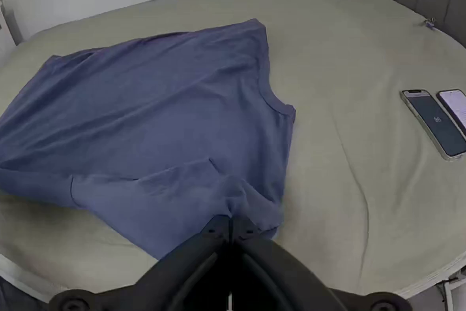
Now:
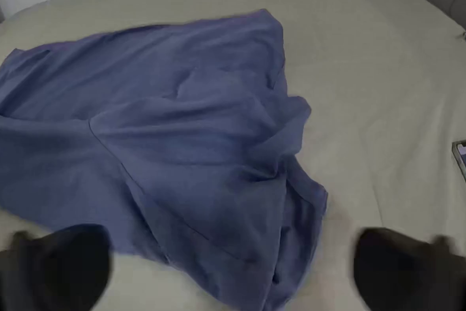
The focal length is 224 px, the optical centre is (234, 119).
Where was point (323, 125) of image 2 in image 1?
[292, 77]
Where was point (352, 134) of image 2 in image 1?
[311, 81]
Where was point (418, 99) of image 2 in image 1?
[363, 64]
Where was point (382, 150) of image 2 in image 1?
[332, 88]
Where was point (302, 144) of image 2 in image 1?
[279, 86]
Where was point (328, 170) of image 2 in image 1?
[295, 97]
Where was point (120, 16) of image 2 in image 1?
[149, 29]
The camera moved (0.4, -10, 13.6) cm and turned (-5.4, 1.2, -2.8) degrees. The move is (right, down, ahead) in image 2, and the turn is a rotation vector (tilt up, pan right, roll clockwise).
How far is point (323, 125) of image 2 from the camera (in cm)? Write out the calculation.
Same point in image 1: (292, 77)
Lens distortion: too large to triangulate
Depth by eye: about 20.3 cm
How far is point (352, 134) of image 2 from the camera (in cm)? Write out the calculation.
Same point in image 1: (311, 81)
Lens distortion: too large to triangulate
Depth by eye: about 19.5 cm
